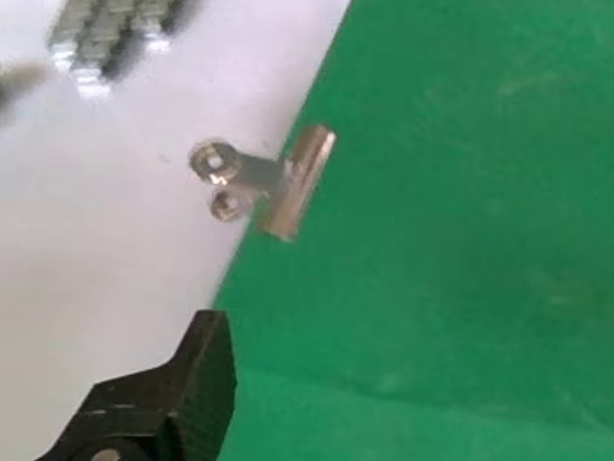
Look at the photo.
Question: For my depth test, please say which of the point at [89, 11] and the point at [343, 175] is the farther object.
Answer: The point at [89, 11]

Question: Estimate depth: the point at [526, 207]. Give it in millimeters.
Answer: 361 mm

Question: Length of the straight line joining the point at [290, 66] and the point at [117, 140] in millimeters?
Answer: 147 mm

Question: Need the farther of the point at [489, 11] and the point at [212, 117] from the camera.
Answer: The point at [212, 117]

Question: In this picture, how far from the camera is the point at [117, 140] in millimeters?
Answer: 603 mm

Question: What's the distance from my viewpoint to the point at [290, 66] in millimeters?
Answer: 635 mm

